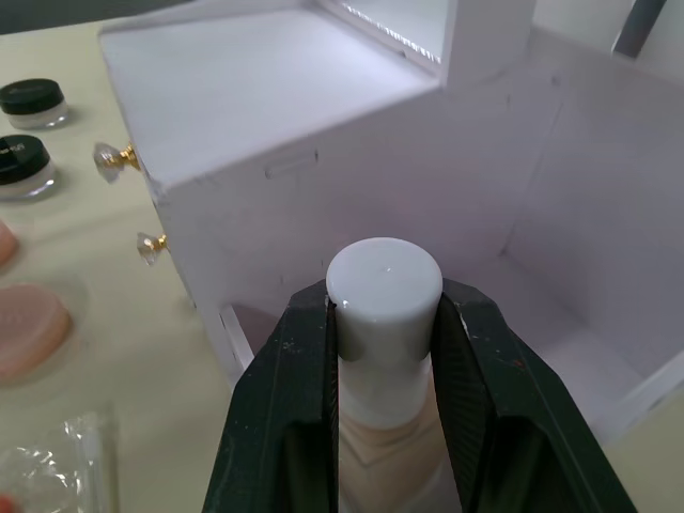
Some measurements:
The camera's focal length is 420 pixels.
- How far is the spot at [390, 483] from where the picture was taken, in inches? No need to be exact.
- About 4in from the camera.
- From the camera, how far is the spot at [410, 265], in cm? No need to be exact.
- It's 9cm away.
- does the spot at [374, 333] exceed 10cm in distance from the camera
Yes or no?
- no
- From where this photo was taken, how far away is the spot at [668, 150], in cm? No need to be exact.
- About 16cm.
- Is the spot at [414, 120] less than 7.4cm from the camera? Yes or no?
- no
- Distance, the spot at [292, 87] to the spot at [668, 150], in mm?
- Around 151mm.
